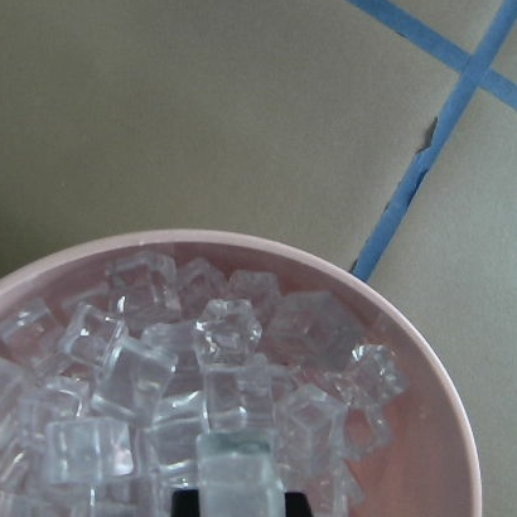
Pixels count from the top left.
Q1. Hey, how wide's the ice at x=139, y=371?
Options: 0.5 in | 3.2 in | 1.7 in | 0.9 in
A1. 0.9 in

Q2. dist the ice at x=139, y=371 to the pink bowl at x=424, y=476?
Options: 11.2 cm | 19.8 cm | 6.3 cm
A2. 11.2 cm

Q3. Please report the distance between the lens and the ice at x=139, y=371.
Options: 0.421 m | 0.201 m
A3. 0.201 m

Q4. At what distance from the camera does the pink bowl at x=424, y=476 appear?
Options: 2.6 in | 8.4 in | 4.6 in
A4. 8.4 in

